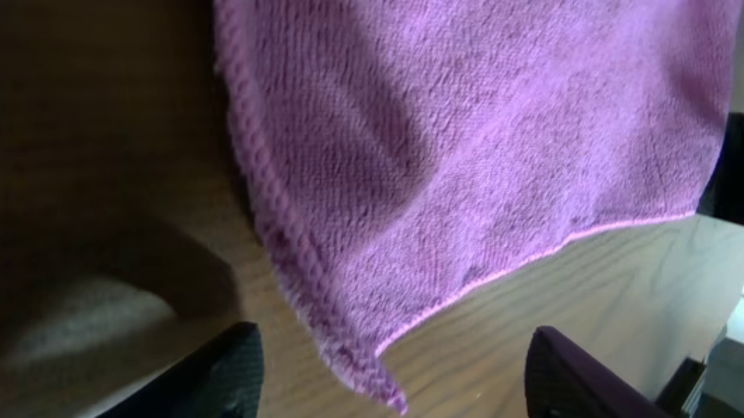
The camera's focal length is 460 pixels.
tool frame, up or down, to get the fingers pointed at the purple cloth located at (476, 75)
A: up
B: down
A

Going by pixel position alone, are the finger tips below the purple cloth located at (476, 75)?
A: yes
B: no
A

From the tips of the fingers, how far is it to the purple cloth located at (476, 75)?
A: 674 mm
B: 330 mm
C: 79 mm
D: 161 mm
C

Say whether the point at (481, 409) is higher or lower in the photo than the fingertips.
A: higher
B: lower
B

